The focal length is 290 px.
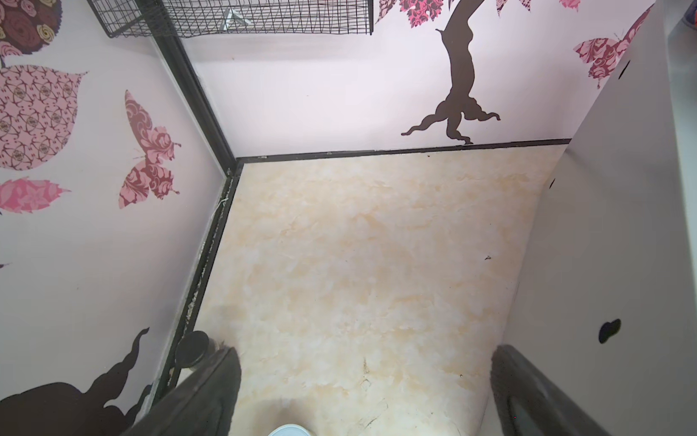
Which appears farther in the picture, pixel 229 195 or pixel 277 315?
pixel 229 195

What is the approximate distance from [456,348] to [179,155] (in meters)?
0.615

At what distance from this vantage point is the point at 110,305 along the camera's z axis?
0.433 meters

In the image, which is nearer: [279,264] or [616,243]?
[616,243]

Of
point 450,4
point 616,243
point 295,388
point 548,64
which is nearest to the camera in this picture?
point 616,243

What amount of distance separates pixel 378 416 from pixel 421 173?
463mm

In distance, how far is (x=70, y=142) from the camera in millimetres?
375

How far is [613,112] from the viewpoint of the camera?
34.6cm

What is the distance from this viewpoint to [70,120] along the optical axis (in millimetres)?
374

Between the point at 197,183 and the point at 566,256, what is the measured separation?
2.237ft

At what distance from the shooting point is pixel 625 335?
0.562ft

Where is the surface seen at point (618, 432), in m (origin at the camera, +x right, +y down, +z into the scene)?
(0.143, 0.106, 0.150)

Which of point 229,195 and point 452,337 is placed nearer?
point 452,337

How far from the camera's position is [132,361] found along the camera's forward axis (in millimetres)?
470

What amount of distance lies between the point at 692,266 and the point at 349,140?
657mm

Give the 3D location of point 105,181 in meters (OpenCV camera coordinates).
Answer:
(-0.349, -0.050, 0.425)

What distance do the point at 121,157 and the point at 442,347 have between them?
1.874 feet

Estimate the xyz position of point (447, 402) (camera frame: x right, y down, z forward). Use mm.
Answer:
(142, 244, 414)

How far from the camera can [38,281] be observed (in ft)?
1.125

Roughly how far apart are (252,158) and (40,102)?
433 mm

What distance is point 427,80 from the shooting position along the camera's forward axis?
2.065 ft

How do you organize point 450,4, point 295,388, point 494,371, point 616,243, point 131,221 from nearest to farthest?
point 494,371
point 616,243
point 295,388
point 131,221
point 450,4

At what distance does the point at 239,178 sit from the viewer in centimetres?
70.9
